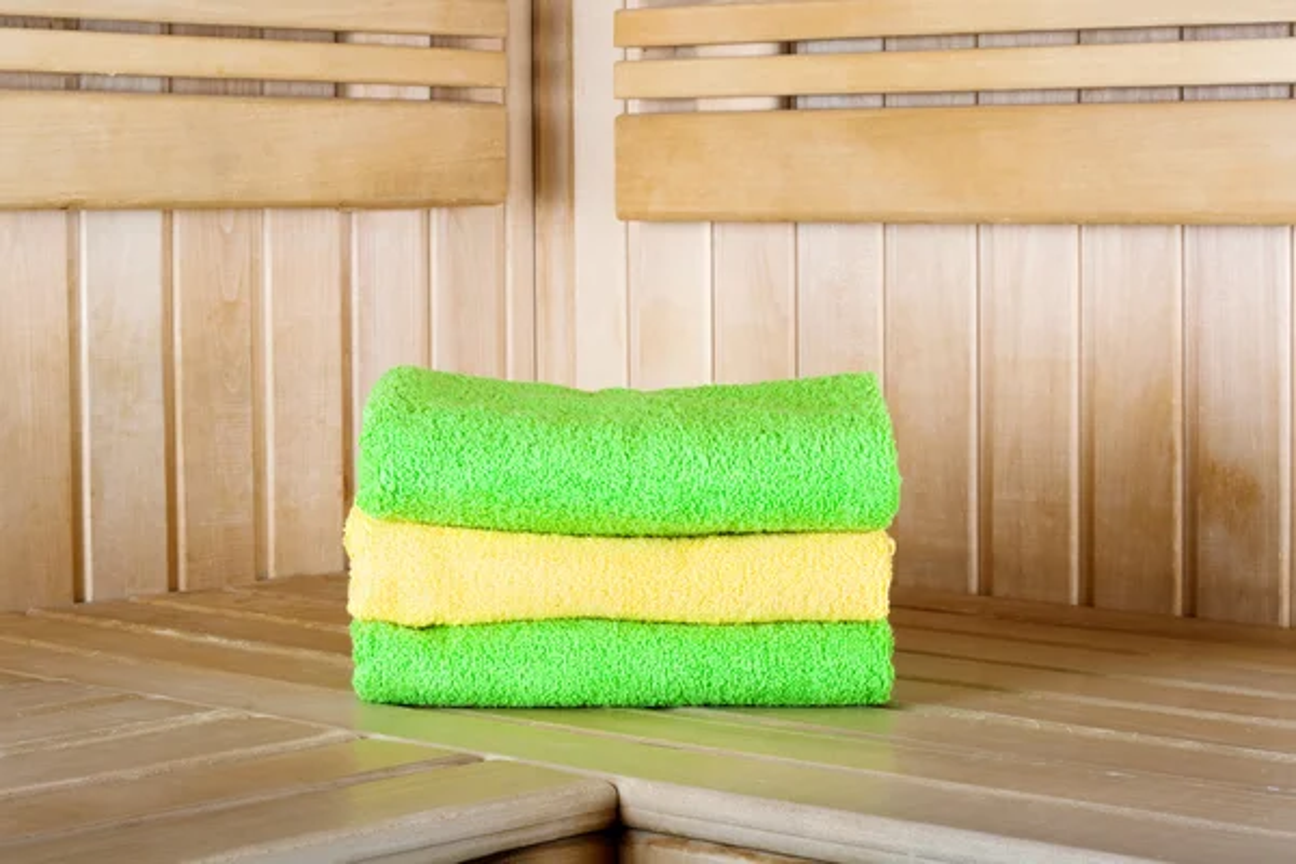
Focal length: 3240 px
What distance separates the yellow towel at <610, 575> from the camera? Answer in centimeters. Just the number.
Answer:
204.2
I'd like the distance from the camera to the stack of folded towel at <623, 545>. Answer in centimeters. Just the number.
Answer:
205.4
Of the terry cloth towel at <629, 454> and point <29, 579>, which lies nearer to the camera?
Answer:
terry cloth towel at <629, 454>
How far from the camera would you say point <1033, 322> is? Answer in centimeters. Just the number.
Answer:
249.0
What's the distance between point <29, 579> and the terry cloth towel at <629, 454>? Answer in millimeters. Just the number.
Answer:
631
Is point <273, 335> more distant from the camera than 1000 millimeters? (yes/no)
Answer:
Yes
